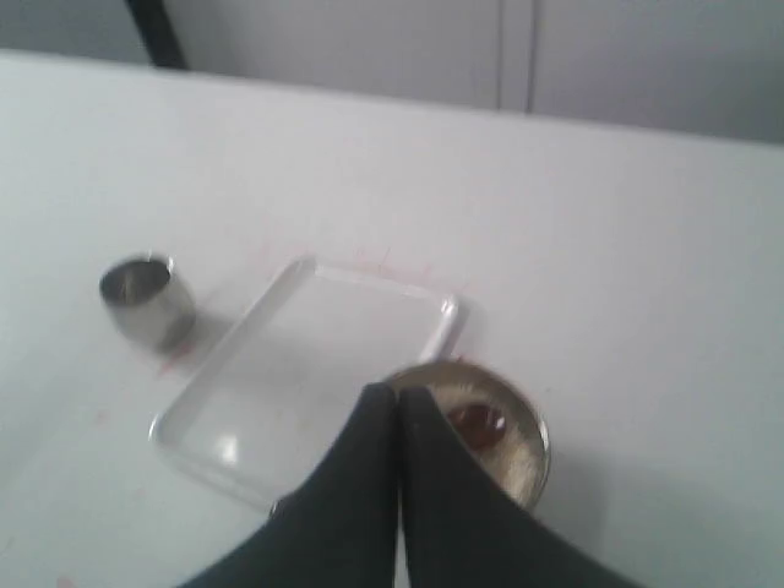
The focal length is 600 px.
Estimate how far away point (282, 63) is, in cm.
138.5
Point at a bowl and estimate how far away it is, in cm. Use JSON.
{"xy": [529, 431], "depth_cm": 44.4}
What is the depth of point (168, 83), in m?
1.037
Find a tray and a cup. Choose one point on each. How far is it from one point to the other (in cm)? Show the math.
Tray: at (300, 374), depth ≈ 56.1 cm
Cup: at (148, 298), depth ≈ 55.4 cm
Difference in the image plane ≈ 15.5 cm
Depth difference = 56.1 − 55.4 = 0.7 cm
Distance = √(difference in the image plane² + depth difference²) = √(15.5² + 0.7²) = 15.5 cm
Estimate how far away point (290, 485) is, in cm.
48.1
